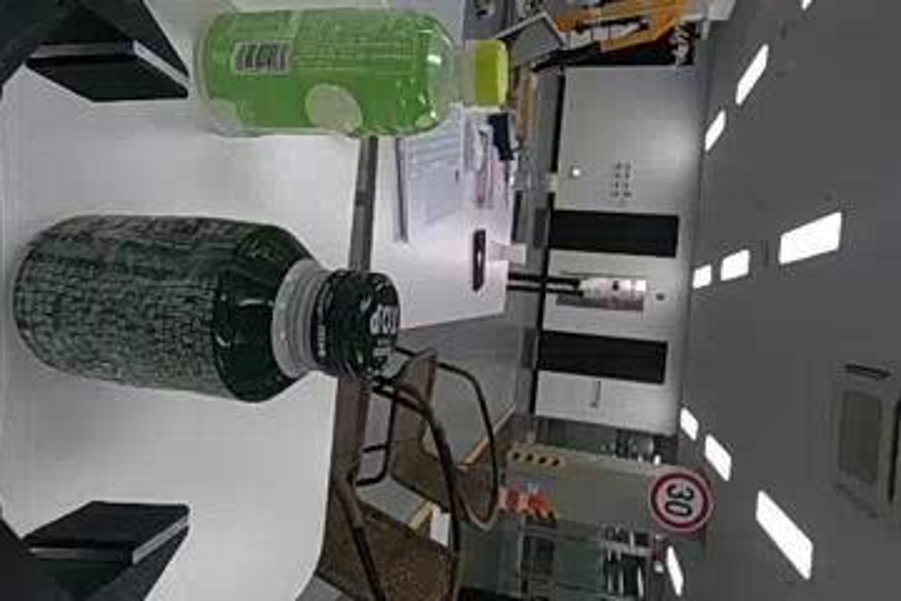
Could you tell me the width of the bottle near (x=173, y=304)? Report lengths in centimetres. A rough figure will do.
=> Approximately 6 centimetres.
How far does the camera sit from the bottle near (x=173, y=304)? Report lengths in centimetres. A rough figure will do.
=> Approximately 17 centimetres.
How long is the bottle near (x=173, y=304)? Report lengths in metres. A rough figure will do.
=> Approximately 0.13 metres.
